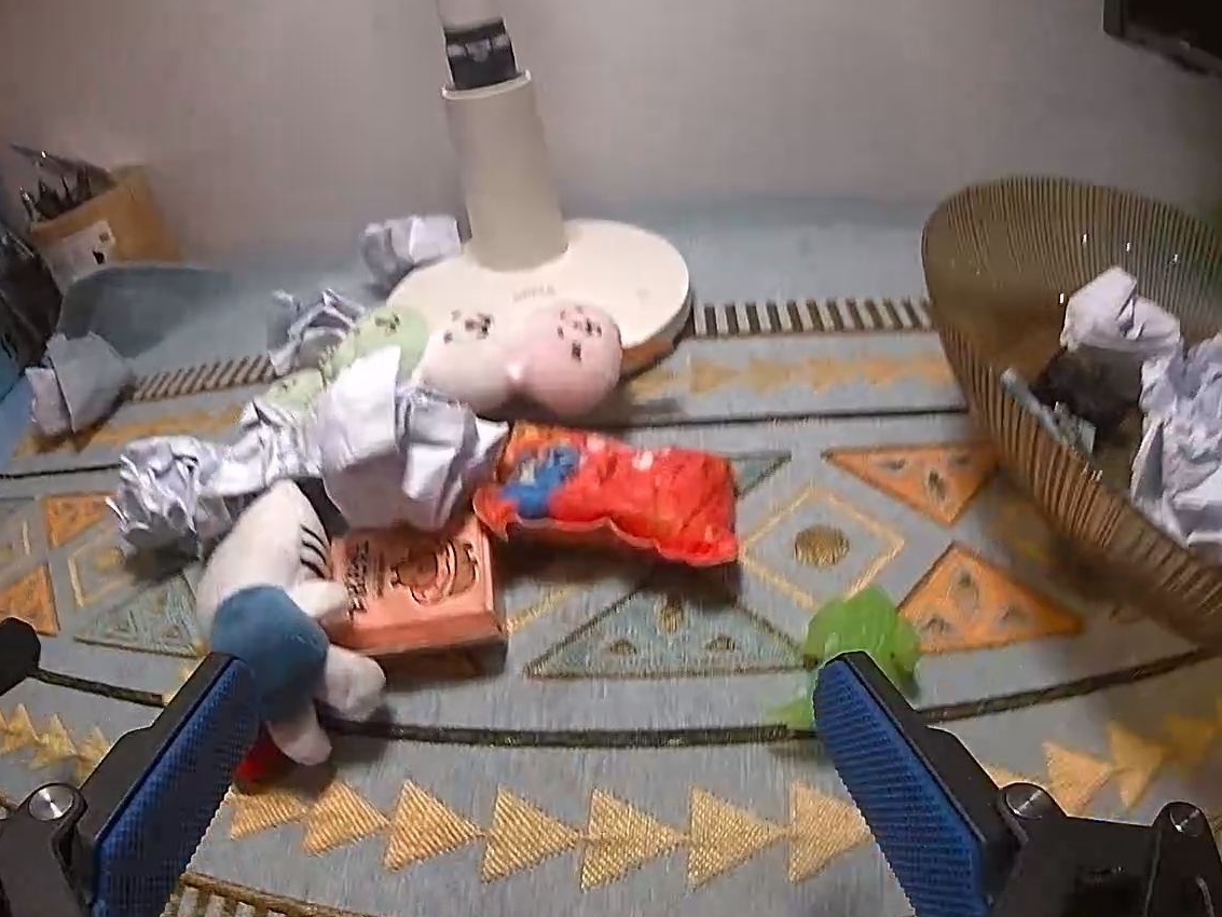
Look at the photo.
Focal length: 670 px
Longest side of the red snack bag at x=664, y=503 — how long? 8.2 cm
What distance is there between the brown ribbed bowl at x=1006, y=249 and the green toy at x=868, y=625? 21.0 cm
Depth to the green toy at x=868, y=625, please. 16.2 cm
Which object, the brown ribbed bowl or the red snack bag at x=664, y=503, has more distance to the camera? The brown ribbed bowl
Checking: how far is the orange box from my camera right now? 20.2 cm
